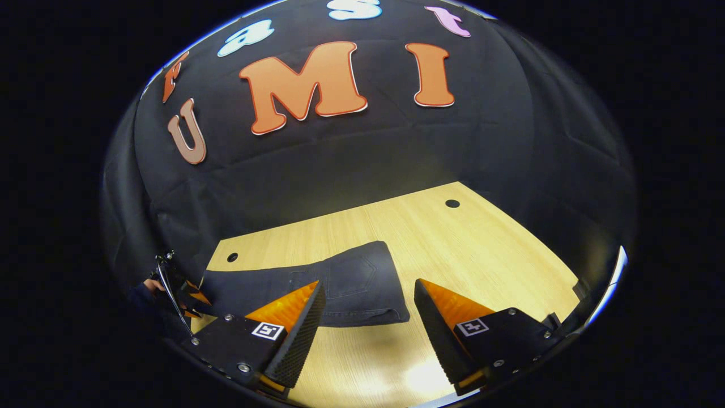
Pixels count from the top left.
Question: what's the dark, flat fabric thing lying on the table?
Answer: it looks like a folded pair of dark jeans.

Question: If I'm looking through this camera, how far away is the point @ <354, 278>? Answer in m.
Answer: 0.357m

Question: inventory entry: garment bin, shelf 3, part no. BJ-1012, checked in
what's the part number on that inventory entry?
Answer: the part number is BJ-1012.

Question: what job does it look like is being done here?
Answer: probably folding or handling clothes

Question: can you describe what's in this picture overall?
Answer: it's a fisheye view over a pale wooden table with something dark and cloth-like lying on it, and two black and orange gripper fingers reaching in from the bottom. behind the table is a black fabric backdrop with big colorful letters on it. another gripper and part of someone's hand show at the left edge.

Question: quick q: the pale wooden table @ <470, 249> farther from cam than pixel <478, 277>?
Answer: yes

